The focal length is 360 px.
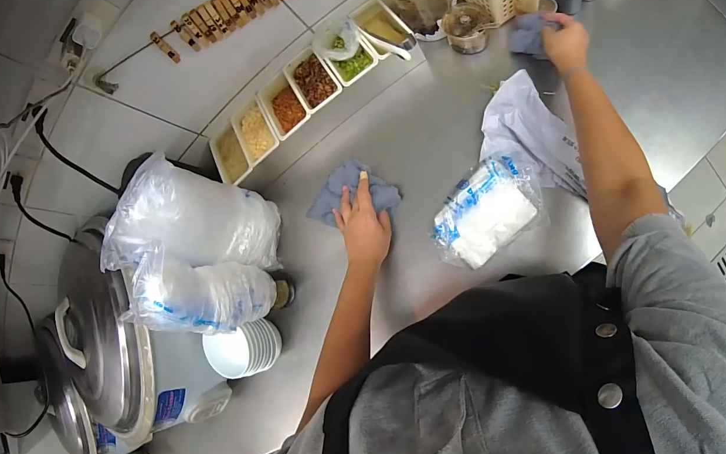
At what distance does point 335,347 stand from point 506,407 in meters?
0.310

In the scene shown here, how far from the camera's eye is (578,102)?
1.210 feet

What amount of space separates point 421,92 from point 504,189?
0.264 metres

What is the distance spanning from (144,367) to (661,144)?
0.910 metres

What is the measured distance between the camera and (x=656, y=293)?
0.184 meters

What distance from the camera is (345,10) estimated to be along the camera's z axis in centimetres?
57.0

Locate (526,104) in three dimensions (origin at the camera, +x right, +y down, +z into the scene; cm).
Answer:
(24.2, -18.6, 48.0)

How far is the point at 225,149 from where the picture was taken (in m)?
0.690

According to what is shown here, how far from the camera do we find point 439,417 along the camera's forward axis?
194 mm

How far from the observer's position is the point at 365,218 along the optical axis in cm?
56.0

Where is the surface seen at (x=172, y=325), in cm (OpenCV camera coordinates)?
(-26.1, 13.1, 42.5)

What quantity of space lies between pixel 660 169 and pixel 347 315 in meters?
0.539

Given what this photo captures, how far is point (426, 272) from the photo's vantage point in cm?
56.9

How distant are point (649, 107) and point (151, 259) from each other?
2.578ft

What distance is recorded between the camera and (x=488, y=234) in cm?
51.8

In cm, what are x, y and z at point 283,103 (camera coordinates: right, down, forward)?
(-15.9, -23.3, 65.6)

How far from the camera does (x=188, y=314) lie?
0.434 m

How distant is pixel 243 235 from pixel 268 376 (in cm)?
30.5
